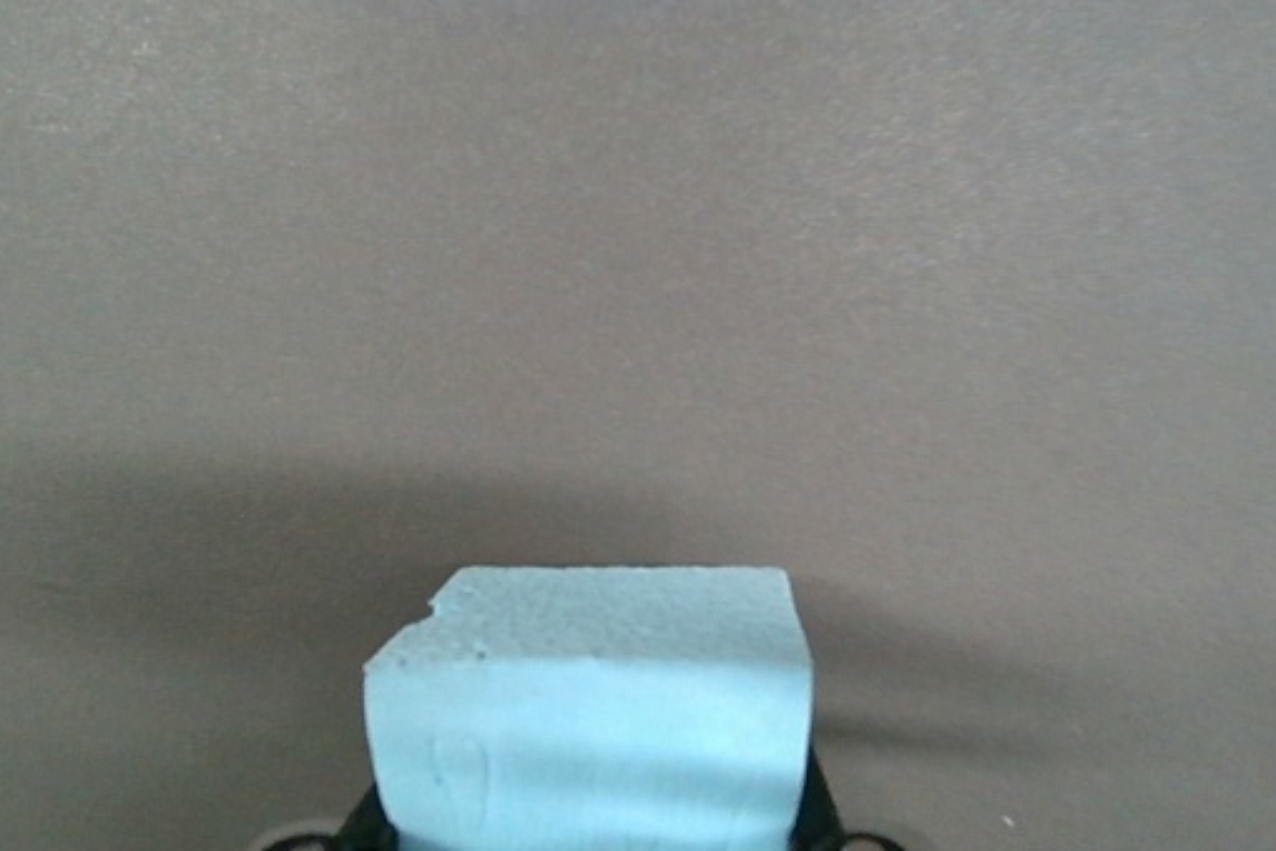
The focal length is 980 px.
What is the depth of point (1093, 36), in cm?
18.4
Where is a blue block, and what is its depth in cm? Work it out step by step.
Location: (586, 731)
Opposite edges: (385, 803), (797, 803)
Apparent size = 797 − 385 = 412 px
Physical size ≈ 5.5 cm
Distance = focal length × physical size ÷ apparent size = 980 × 5.5 ÷ 412 = 13.1 cm
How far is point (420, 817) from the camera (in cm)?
12.9
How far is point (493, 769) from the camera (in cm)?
12.9
